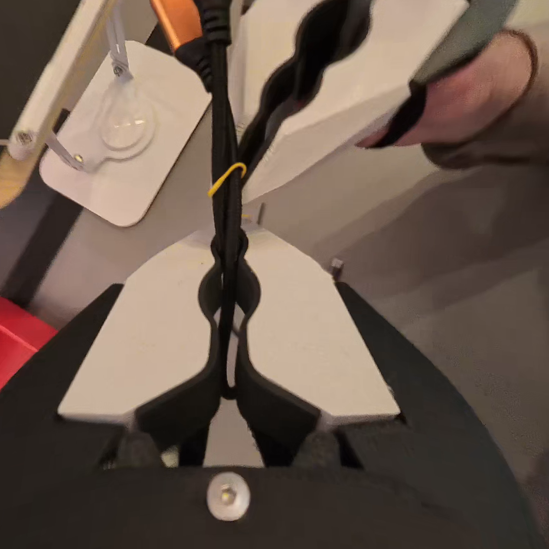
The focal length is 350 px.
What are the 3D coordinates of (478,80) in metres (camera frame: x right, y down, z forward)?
(0.093, -0.091, 0.171)

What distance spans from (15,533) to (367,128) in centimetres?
12.1

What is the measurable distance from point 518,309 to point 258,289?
378mm

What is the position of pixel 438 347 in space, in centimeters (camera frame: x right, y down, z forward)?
(16.0, 7.1, 38.3)

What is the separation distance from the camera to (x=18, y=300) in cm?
40.6

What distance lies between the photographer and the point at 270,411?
0.233 ft

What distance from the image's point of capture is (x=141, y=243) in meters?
0.407

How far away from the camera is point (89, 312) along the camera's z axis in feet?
0.263

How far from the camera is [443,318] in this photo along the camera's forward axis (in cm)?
38.6

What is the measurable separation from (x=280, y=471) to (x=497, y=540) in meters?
0.030

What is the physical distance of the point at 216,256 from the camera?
10.7 cm

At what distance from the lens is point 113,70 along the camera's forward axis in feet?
1.323

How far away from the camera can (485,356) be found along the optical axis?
38.0 centimetres

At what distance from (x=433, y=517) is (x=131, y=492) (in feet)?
0.136

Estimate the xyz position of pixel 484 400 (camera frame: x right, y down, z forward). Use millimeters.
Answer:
(197, 119, 376)

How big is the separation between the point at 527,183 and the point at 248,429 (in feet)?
1.278

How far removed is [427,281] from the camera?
39.0cm
